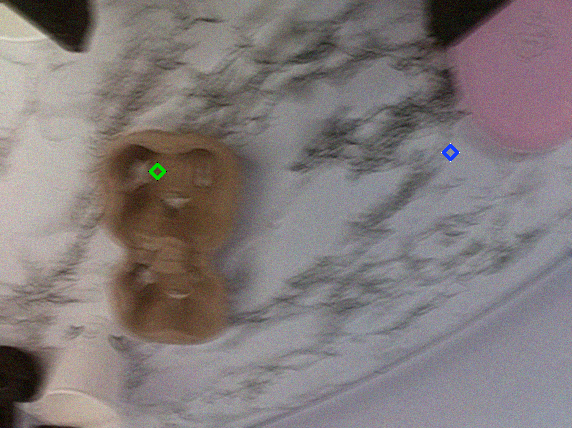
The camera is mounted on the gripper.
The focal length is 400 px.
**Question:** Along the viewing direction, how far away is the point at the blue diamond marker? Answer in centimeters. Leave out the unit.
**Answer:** 34.2

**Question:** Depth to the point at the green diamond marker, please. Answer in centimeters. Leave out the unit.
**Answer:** 31.1

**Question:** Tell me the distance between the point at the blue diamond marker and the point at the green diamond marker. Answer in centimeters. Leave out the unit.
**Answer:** 25.7

